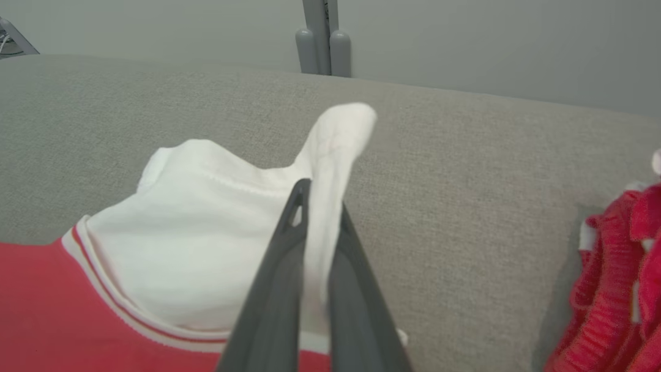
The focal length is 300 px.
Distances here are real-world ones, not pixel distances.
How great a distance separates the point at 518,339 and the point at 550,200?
0.332ft

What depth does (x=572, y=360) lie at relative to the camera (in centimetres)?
13.3

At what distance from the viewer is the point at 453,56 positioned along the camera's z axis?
0.539 metres

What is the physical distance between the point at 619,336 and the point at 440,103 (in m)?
0.217

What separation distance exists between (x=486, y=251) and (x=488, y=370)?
6.6 centimetres

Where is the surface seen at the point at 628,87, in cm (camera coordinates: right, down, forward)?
(48.5, -16.1, 48.2)

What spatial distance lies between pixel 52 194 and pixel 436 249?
1.012 feet

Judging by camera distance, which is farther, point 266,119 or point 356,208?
point 266,119

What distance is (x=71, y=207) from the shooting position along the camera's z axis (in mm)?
230

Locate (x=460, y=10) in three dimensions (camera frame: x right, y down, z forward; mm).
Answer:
(207, -280, 471)

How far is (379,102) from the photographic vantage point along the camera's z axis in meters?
0.289

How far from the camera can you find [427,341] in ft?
0.542

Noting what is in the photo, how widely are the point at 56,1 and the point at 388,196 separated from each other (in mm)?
1040

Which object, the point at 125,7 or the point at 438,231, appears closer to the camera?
the point at 438,231

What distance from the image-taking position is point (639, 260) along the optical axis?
13.5 centimetres

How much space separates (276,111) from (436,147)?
14.8cm

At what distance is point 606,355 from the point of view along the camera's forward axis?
0.124m

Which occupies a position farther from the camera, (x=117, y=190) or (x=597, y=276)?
(x=117, y=190)

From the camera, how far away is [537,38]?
1.539 feet

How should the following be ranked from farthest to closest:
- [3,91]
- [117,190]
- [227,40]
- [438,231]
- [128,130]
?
1. [227,40]
2. [3,91]
3. [128,130]
4. [117,190]
5. [438,231]

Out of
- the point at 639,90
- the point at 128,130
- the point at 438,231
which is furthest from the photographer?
the point at 639,90

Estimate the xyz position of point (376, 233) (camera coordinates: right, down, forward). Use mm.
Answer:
(30, 31, 201)

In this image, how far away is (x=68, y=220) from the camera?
22.3 centimetres
